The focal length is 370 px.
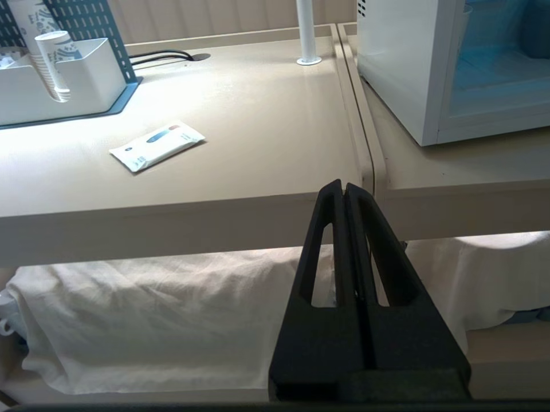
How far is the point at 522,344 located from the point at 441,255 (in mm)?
276

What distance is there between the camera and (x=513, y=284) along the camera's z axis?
701mm

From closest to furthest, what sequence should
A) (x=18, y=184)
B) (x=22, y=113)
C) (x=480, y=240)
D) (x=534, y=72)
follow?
(x=534, y=72) → (x=18, y=184) → (x=480, y=240) → (x=22, y=113)

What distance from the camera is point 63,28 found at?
30.88 inches

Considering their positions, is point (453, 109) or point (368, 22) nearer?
point (453, 109)

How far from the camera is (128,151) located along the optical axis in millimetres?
603

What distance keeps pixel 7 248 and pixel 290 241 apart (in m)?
0.398

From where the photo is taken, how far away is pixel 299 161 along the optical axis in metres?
0.522

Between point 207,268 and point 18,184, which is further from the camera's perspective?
point 207,268

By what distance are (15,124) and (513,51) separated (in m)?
0.919

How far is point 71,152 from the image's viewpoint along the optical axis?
64.3 cm

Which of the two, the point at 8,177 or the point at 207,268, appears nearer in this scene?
the point at 8,177

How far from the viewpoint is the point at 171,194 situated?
0.503 m

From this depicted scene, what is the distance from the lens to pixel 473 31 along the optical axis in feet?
1.985

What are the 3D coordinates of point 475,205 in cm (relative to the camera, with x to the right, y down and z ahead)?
(25.8, 0.0, 45.7)

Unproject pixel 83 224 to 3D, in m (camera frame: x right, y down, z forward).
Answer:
(-0.252, 0.025, 0.518)

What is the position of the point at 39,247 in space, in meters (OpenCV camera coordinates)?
(-0.329, 0.059, 0.555)

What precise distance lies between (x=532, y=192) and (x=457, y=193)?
3.76 inches

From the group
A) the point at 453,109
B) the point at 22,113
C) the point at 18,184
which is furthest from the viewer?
the point at 22,113

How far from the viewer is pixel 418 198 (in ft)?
1.493

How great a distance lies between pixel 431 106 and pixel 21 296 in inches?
35.46

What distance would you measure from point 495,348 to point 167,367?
72.2cm

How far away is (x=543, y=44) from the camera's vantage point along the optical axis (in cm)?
54.7
